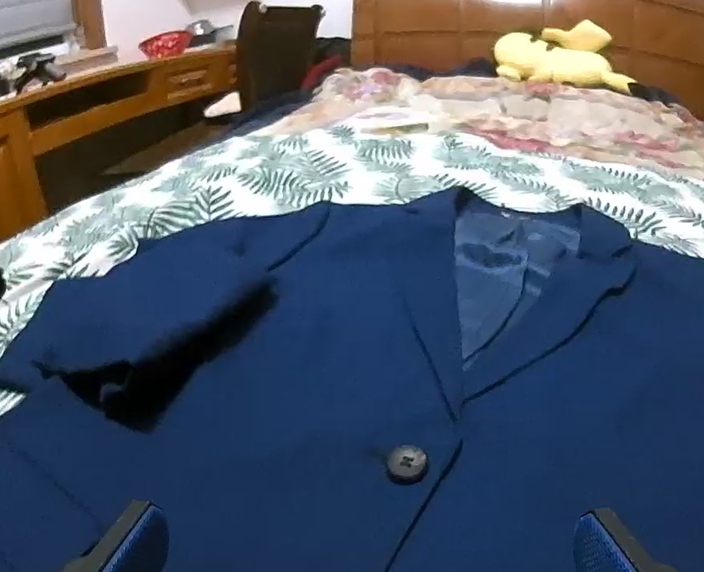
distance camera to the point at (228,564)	15.9 cm
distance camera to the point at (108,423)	23.4 cm
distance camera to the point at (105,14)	161.1 cm
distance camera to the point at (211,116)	163.1 cm
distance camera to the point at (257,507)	18.6 cm
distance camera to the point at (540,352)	28.2 cm
